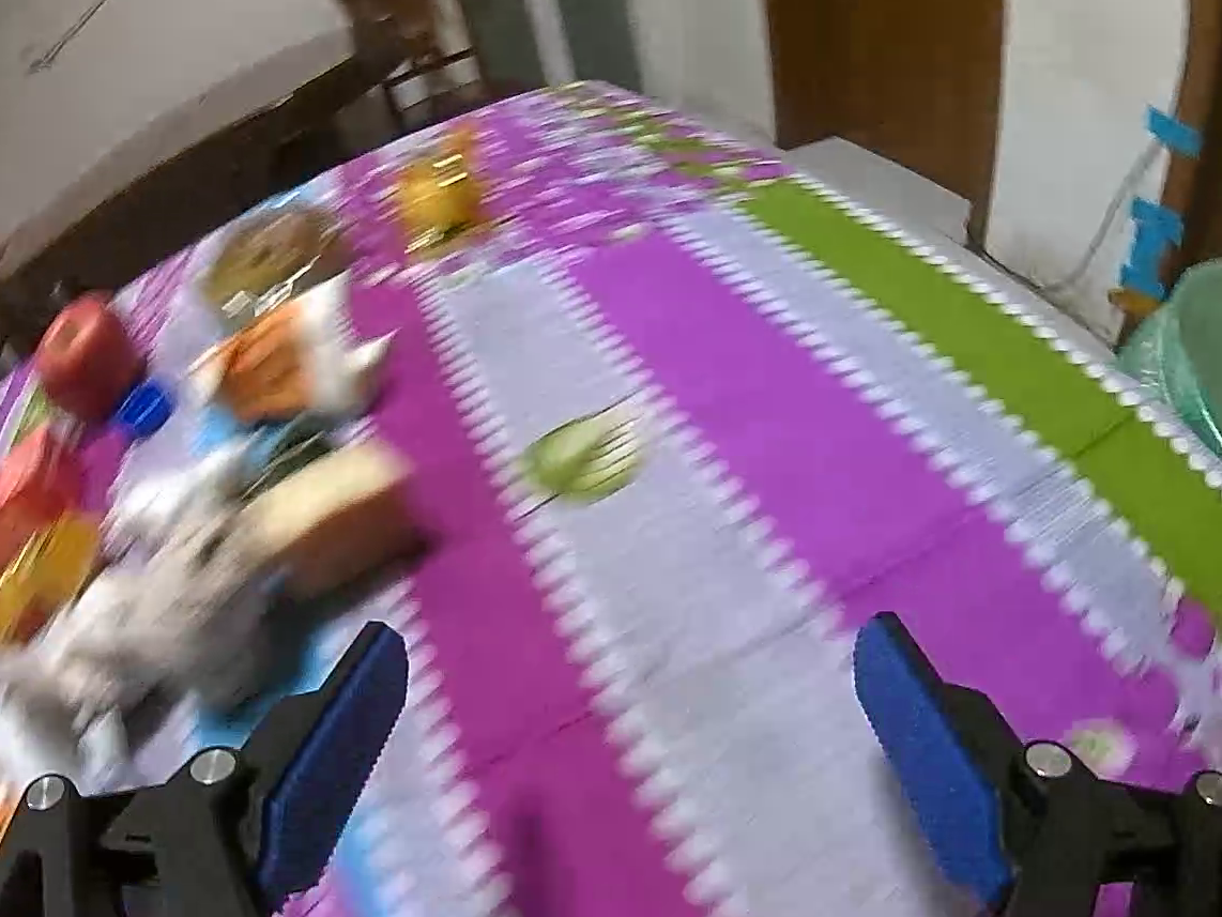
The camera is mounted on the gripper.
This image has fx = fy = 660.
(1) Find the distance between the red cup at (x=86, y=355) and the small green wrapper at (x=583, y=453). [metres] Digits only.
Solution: 0.321
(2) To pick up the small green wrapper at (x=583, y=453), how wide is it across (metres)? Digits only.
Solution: 0.040
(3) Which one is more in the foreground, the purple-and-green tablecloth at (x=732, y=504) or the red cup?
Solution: purple-and-green tablecloth
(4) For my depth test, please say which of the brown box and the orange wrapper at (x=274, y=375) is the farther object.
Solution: orange wrapper
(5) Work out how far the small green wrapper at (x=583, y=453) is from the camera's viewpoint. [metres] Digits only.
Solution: 0.213
